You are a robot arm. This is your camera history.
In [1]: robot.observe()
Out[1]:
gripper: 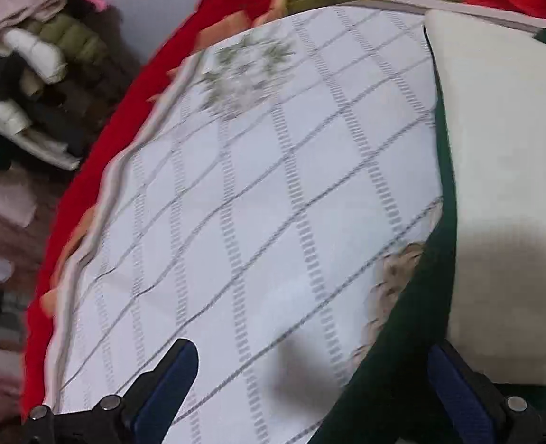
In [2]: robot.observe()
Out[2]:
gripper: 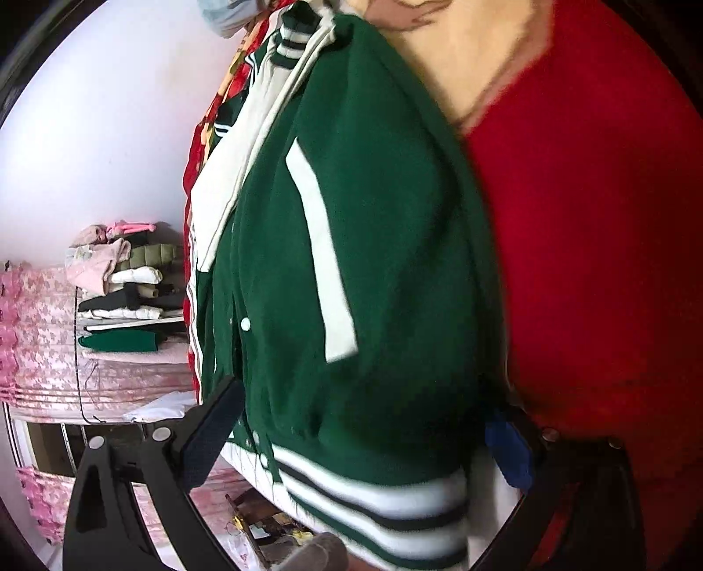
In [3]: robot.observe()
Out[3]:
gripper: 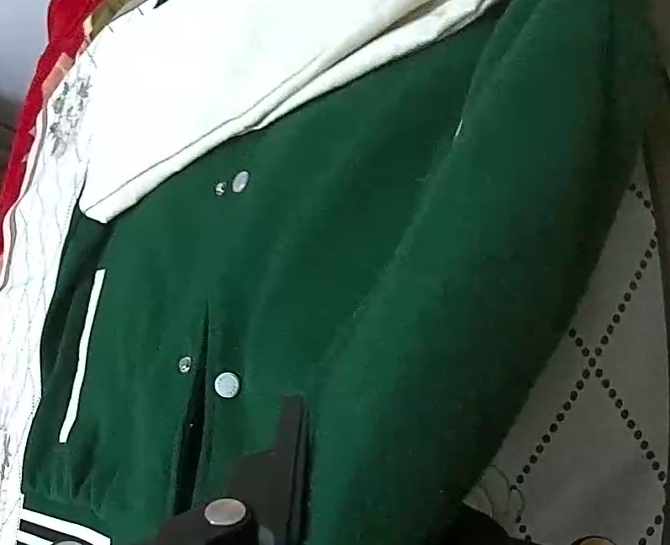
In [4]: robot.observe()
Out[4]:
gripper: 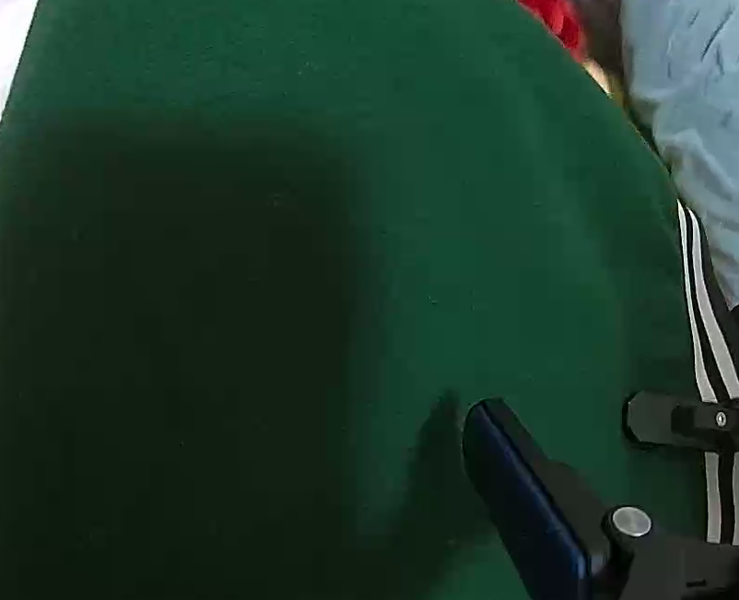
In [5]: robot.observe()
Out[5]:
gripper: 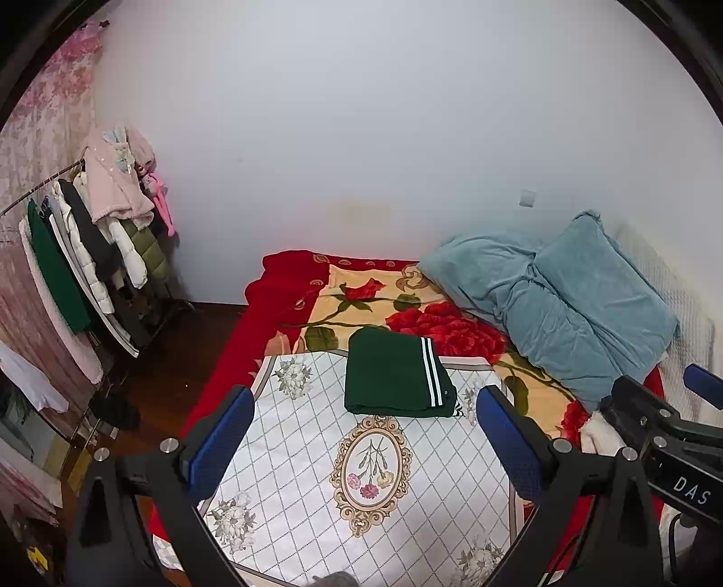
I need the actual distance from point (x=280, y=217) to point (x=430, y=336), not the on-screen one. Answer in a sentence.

Point (x=280, y=217) and point (x=430, y=336) are 95.7 cm apart.

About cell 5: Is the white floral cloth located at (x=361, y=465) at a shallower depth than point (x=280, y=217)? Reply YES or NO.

YES

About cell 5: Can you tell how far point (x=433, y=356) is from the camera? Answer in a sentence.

The distance from the camera to point (x=433, y=356) is 86.1 cm.

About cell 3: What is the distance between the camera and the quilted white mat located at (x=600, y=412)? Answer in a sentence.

The quilted white mat located at (x=600, y=412) sits 17.1 cm from the camera.

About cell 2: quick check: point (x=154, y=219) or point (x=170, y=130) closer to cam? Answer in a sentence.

Looking at point (x=154, y=219) and point (x=170, y=130), the camera sits closer to point (x=170, y=130).

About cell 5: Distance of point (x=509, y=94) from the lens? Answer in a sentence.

The depth at point (x=509, y=94) is 82.7 cm.

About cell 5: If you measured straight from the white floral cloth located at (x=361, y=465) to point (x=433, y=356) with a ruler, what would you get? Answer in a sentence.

distance from the white floral cloth located at (x=361, y=465) to point (x=433, y=356) is roughly 40.4 cm

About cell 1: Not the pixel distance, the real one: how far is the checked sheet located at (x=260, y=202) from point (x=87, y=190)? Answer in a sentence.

The checked sheet located at (x=260, y=202) and point (x=87, y=190) sit about 29.3 cm from each other.

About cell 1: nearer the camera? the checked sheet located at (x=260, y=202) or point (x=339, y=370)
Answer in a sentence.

Measured from the camera, the closer of the checked sheet located at (x=260, y=202) and point (x=339, y=370) is point (x=339, y=370).

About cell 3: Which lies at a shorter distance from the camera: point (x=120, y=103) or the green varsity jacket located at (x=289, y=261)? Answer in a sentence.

Comparing point (x=120, y=103) and the green varsity jacket located at (x=289, y=261), the smaller distance from the camera belongs to the green varsity jacket located at (x=289, y=261).

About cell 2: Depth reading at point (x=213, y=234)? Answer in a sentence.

The estimated depth of point (x=213, y=234) from the camera is 41.8 cm.

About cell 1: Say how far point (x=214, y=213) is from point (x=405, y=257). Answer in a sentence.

The distance from point (x=214, y=213) to point (x=405, y=257) is 15.0 cm.

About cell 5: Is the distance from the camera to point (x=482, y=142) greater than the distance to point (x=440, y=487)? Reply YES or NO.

YES

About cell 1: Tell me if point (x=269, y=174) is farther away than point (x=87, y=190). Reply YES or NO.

NO

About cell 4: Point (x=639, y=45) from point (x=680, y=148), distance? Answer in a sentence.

Point (x=680, y=148) lies at a distance from point (x=639, y=45) of about 13.1 cm.

